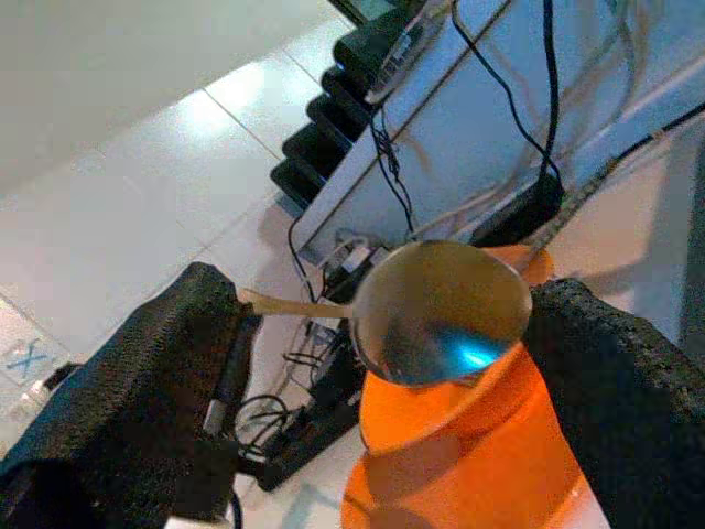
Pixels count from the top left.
- metal spoon pixel: x=442, y=311
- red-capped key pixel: not visible
